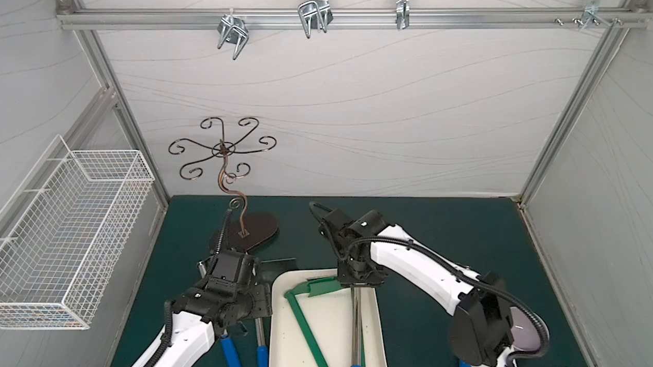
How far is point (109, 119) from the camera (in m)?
0.98
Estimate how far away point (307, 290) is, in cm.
98.9
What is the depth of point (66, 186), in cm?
76.7
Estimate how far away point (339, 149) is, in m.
1.15
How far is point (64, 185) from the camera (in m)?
0.76
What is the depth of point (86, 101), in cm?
89.0
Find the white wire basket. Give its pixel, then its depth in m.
(49, 255), 0.702 m
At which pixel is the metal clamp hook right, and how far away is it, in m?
(592, 13), 0.779 m
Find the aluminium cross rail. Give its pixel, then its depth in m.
(234, 18), 0.787 m
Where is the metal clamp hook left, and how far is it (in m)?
(232, 29), 0.777 m
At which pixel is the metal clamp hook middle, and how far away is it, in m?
(314, 15), 0.785 m
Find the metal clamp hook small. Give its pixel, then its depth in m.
(402, 16), 0.796 m
